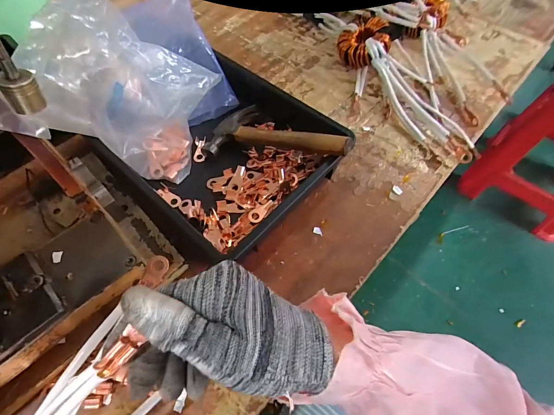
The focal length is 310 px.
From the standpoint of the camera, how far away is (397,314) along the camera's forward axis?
3.400 ft

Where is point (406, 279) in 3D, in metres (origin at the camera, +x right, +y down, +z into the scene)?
(0.432, 0.239, 1.035)

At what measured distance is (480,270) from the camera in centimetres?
100.3

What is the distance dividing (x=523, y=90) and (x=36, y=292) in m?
2.473

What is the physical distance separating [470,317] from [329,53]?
3.067 feet

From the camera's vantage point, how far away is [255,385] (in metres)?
0.162

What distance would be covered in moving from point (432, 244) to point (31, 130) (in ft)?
3.887

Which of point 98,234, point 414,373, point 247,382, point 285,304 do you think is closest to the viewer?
point 247,382

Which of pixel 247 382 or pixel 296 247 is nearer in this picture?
pixel 247 382

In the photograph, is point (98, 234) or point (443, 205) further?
point (443, 205)

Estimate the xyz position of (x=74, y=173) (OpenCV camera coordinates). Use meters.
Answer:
(-0.248, -0.042, 0.380)

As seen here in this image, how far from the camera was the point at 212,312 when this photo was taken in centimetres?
16.4

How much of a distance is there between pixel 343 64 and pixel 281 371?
0.566 m

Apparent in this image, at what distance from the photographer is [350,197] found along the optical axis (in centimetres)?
44.4

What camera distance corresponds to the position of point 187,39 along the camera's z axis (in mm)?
499

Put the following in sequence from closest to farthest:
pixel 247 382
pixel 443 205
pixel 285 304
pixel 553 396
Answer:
pixel 247 382 < pixel 285 304 < pixel 553 396 < pixel 443 205

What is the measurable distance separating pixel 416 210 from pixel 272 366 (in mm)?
341

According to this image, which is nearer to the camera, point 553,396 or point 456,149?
point 456,149

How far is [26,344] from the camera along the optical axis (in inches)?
10.68

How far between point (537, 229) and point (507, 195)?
184 millimetres

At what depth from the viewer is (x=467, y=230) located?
1103mm

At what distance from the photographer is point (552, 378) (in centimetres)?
91.4

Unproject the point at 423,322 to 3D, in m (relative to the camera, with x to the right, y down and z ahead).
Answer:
(0.489, 0.383, 1.036)
